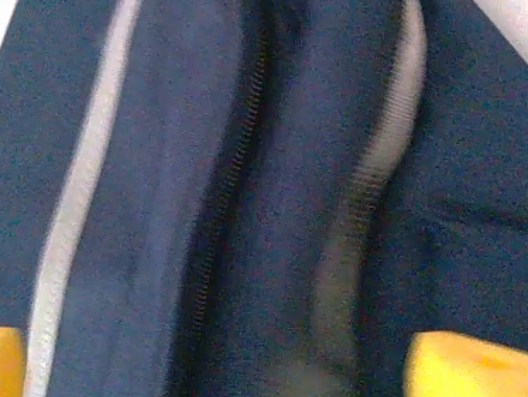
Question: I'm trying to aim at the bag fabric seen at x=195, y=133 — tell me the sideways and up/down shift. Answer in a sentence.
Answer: For the TCP to aim directly at the bag fabric seen at x=195, y=133, the required in-plane correction is 0.6 centimetres to the left and 1.1 centimetres up.

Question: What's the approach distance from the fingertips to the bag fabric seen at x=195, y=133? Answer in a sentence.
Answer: The remaining forward travel before the fingers are even with the bag fabric seen at x=195, y=133 is 6.8 centimetres.

